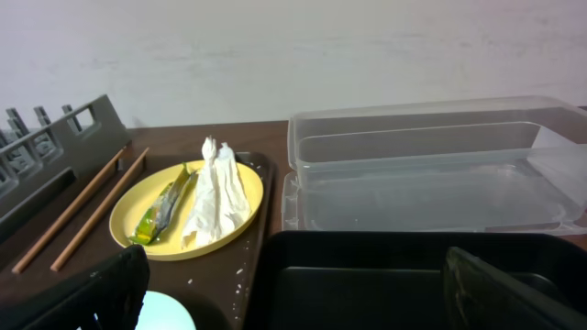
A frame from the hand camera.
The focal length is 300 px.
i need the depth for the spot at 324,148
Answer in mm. 375 millimeters.
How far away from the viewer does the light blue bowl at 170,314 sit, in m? 0.222 meters.
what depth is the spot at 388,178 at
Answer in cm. 28.0 centimeters.
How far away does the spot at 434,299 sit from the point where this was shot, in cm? 24.7 centimeters.
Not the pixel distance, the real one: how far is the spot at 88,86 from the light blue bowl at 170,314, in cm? 55.7 centimeters.
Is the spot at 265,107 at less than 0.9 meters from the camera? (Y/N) Y.
